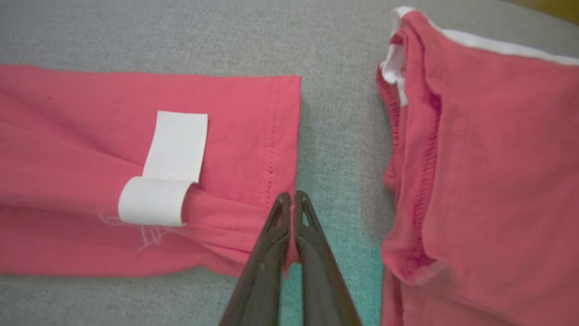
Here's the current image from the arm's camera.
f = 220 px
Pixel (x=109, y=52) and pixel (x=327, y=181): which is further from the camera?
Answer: Pixel (x=109, y=52)
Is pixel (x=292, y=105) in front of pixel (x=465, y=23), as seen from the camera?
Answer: Yes
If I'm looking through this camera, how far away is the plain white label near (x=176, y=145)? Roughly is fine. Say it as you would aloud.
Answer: Eleven centimetres
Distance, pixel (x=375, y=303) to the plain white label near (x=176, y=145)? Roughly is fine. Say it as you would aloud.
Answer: Thirteen centimetres
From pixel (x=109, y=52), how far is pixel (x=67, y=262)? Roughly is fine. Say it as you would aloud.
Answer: Fourteen centimetres
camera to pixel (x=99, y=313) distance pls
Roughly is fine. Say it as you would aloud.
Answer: Eleven centimetres
